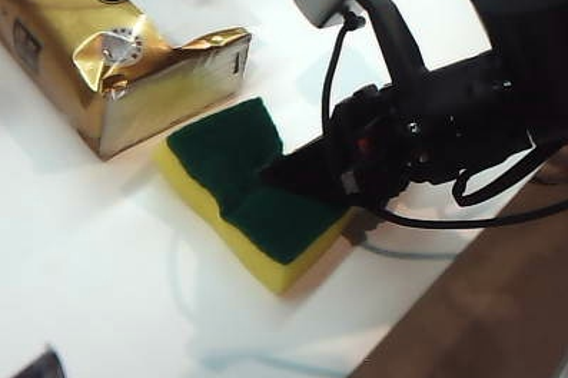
How far is it, along the gripper's heading, from the fingertips to the tissue pack in centimeters? Number only.
24.9
From the wrist camera view, is the sponge on the gripper's left side? Write 1 for yes and 0 for no.
1
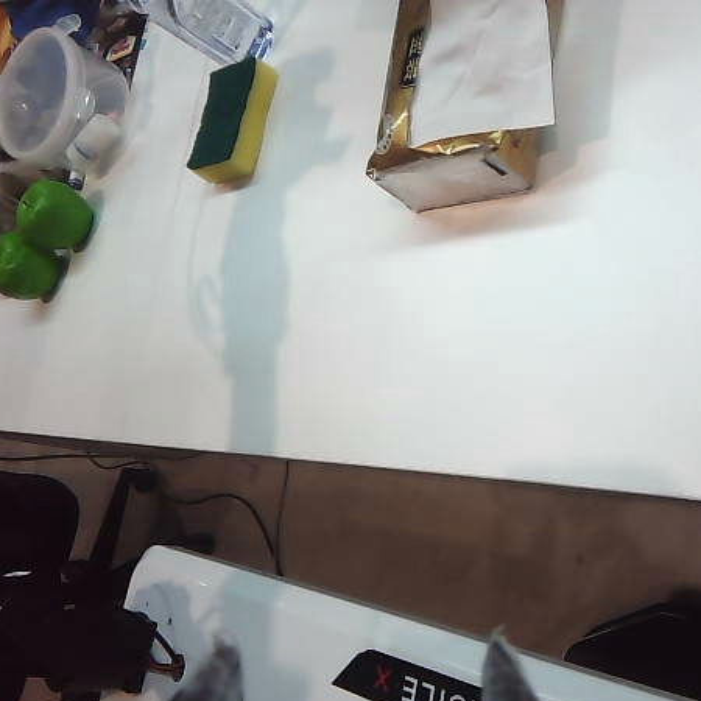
How far is it, along the gripper's heading, from the fingertips to the tissue pack in centimeters? Number only.
35.8
From the wrist camera view, is the tissue pack on the gripper's left side? Write 1 for yes and 0 for no.
0
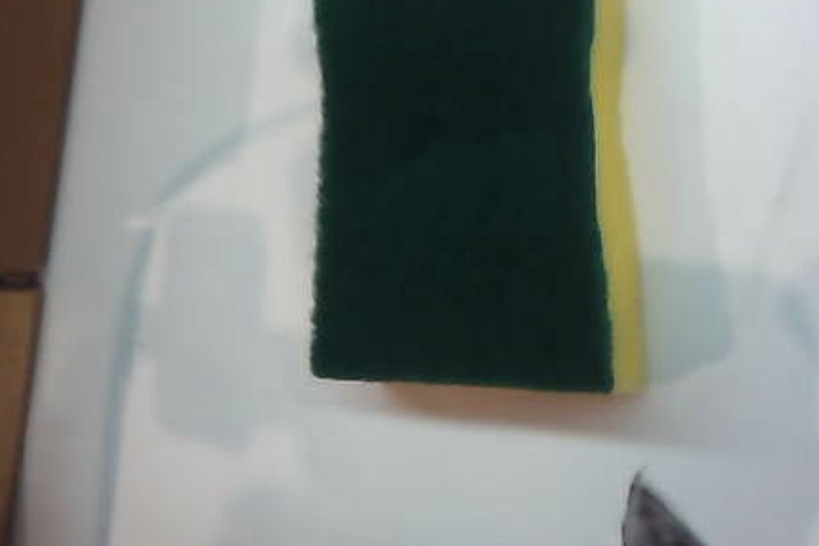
How far is it, along the gripper's heading, from the fingertips to the sponge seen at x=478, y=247 in centimeters? Number only.
8.8
From the wrist camera view, is the sponge on the gripper's left side? Write 1 for yes and 0 for no.
0
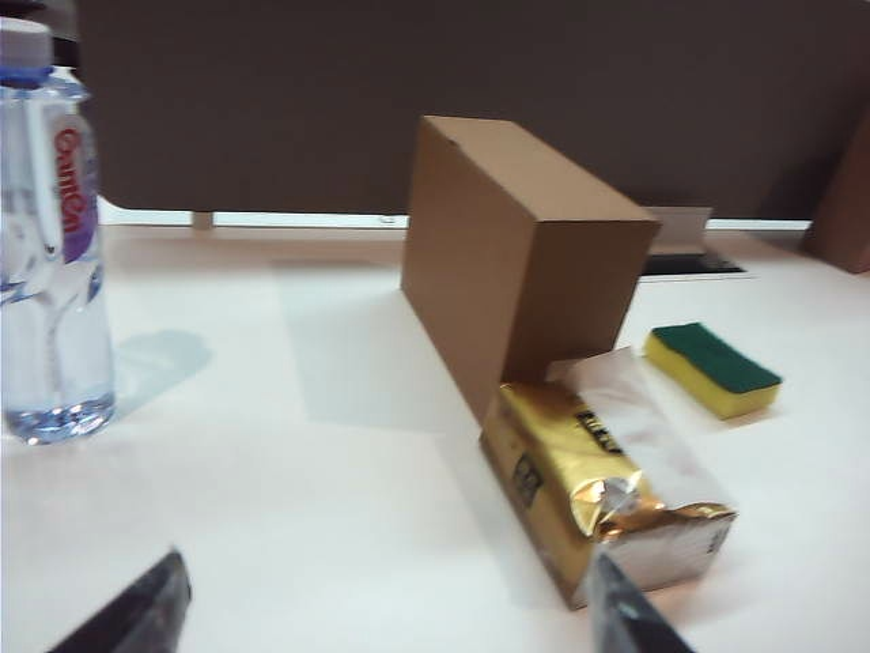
How far is it, along the gripper's heading, from the fingertips to the bottle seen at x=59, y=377 in centimeters? Number only.
24.2
From the wrist camera view, is the bottle on the gripper's left side? Write 1 for yes and 0 for no.
1
